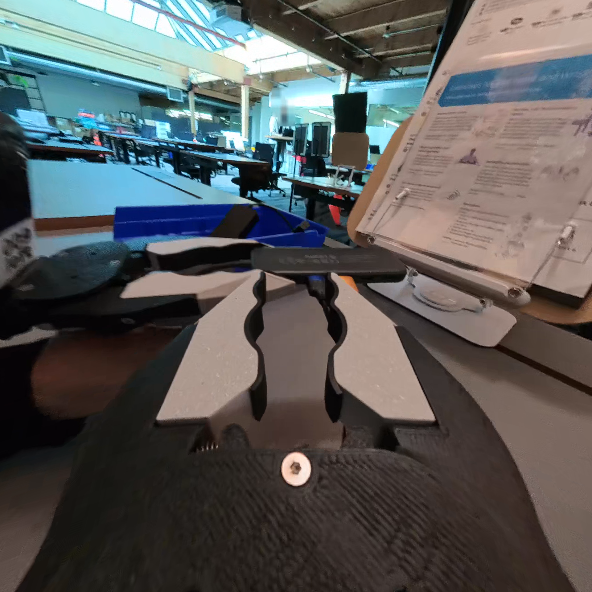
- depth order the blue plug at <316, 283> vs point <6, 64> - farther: point <6, 64>
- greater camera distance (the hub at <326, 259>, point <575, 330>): point <575, 330>
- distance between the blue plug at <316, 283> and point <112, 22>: 7.82 metres
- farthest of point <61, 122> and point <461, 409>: point <61, 122>
